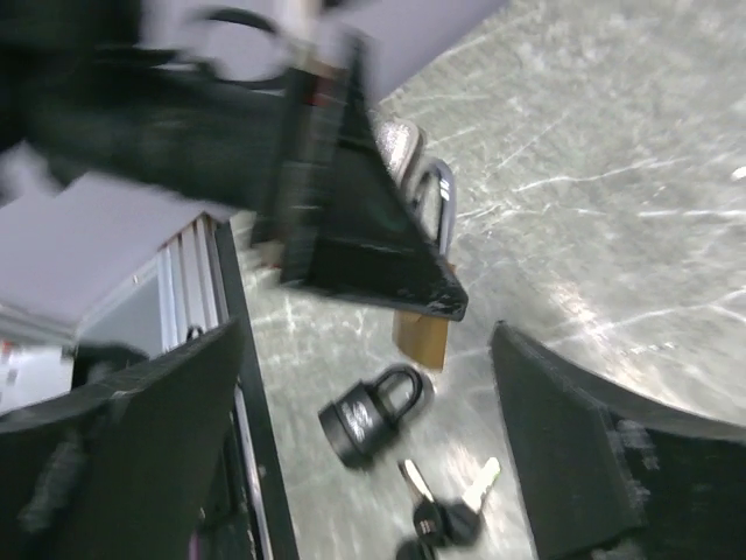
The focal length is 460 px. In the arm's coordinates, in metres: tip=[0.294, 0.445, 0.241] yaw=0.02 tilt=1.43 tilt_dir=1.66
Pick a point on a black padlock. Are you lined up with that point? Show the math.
Black padlock: at (358, 425)
Where the gripper would land if lowered straight down: (529, 447)
Offset right in the image ≈ -0.123 m
Offset up in the image ≈ 0.023 m
Image right, in the arm's axes = (cos(yaw), sin(yaw)) = (cos(0.02), sin(0.02)) = (1.000, 0.020)
Image up, in the arm's axes = (-sin(yaw), cos(yaw)) = (-0.020, 1.000)
Move = offset right × image right + offset up × image up = -0.123 × (1.000, 0.020) + 0.023 × (-0.020, 1.000) = (-0.123, 0.021) m
New position = tip + move = (0.294, 0.445) + (-0.123, 0.021) = (0.171, 0.466) m
Distance to move = √((-0.123)² + 0.021²) = 0.125 m
Lined up (within 0.02 m)? 0.125 ≥ 0.02, so no
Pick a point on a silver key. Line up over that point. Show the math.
Silver key: at (474, 495)
Where the gripper would land if lowered straight down: (529, 447)
Offset right in the image ≈ -0.043 m
Offset up in the image ≈ -0.028 m
Image right, in the arm's axes = (cos(yaw), sin(yaw)) = (cos(0.02), sin(0.02)) = (1.000, 0.020)
Image up, in the arm's axes = (-sin(yaw), cos(yaw)) = (-0.020, 1.000)
Move = offset right × image right + offset up × image up = -0.043 × (1.000, 0.020) + (-0.028) × (-0.020, 1.000) = (-0.042, -0.029) m
New position = tip + move = (0.294, 0.445) + (-0.042, -0.029) = (0.252, 0.416) m
Distance to move = √((-0.042)² + (-0.029)²) = 0.051 m
Already lined up (within 0.02 m)? 0.051 ≥ 0.02, so no
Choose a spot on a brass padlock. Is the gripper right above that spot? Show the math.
Brass padlock: at (421, 335)
Where the gripper would land if lowered straight down: (529, 447)
Offset right in the image ≈ -0.017 m
Offset up in the image ≈ 0.035 m
Image right, in the arm's axes = (cos(yaw), sin(yaw)) = (cos(0.02), sin(0.02)) = (1.000, 0.020)
Image up, in the arm's axes = (-sin(yaw), cos(yaw)) = (-0.020, 1.000)
Move = offset right × image right + offset up × image up = -0.017 × (1.000, 0.020) + 0.035 × (-0.020, 1.000) = (-0.018, 0.035) m
New position = tip + move = (0.294, 0.445) + (-0.018, 0.035) = (0.276, 0.480) m
Distance to move = √((-0.018)² + 0.035²) = 0.039 m
Lined up (within 0.02 m)? 0.039 ≥ 0.02, so no
